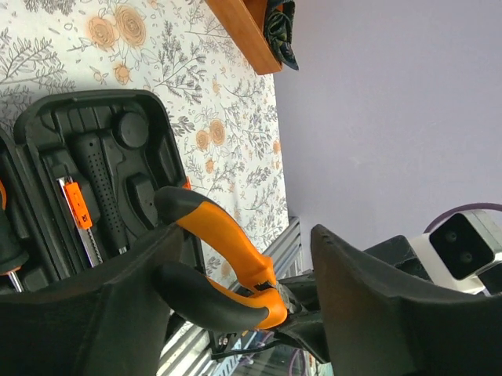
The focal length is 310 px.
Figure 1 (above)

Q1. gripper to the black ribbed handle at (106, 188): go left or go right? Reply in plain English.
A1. Relative to the gripper, the black ribbed handle at (106, 188) is on the left.

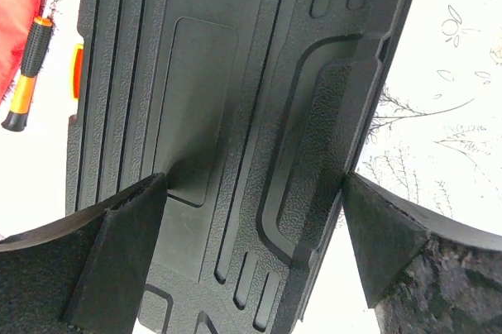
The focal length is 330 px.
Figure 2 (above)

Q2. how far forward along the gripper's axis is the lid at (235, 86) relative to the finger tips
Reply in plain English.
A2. Along where the gripper points, the separation between its tips and the lid at (235, 86) is 17 mm.

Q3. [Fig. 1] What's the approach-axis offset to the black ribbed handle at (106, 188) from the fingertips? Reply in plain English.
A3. Along the tool axis, the black ribbed handle at (106, 188) sits beyond the tool tip by 92 mm.

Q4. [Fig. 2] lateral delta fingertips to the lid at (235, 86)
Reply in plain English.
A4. In the left-right direction, the lid at (235, 86) is displaced from the claw by 7 mm left.

